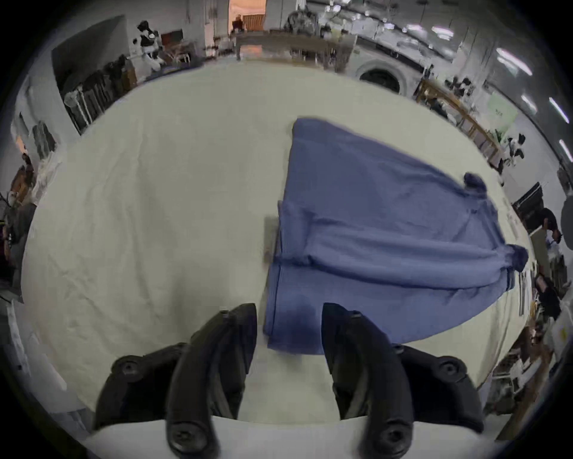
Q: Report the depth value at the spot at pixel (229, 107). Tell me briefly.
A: I'd say 24.8cm.
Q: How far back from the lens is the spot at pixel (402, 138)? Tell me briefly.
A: 28.8cm from the camera.
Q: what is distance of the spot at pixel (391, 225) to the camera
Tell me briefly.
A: Somewhere near 19.1cm.
